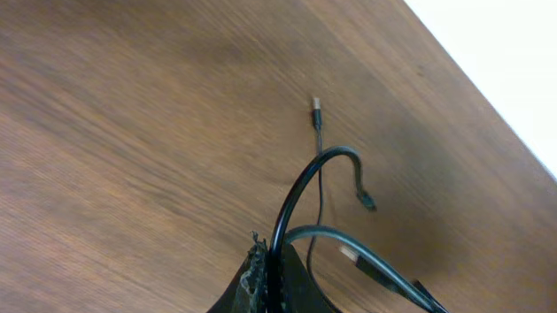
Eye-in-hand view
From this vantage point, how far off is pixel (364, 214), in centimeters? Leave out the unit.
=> 34.0
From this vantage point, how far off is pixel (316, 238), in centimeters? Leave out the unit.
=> 30.8
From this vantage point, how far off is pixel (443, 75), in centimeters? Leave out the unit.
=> 44.1
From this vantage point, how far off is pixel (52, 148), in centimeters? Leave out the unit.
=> 21.9
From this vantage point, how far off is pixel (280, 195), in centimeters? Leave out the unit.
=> 29.6
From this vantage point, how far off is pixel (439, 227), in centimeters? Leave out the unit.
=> 39.4
